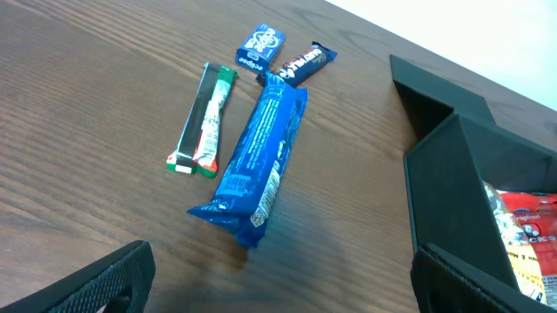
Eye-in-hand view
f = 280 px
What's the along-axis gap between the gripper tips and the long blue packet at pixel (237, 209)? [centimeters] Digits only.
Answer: 8.1
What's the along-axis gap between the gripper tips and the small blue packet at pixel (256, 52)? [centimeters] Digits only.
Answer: 27.3
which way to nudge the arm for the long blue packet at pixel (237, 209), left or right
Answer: left
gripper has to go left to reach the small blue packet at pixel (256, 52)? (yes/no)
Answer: yes
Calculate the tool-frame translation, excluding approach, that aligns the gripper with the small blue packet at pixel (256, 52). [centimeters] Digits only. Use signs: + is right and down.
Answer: (-2.8, -3.8)
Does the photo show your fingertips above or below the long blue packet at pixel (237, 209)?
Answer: below
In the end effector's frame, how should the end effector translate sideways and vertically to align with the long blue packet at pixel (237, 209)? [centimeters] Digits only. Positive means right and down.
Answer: (-2.8, 4.1)
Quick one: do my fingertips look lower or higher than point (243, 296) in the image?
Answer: higher
